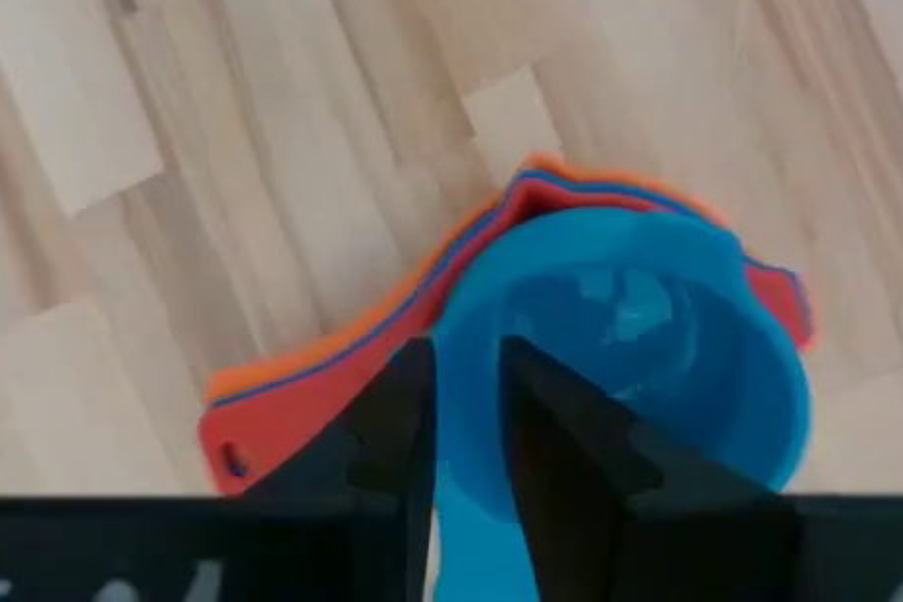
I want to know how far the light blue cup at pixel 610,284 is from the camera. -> 13.9 cm
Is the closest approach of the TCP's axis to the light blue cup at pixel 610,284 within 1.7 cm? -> nope
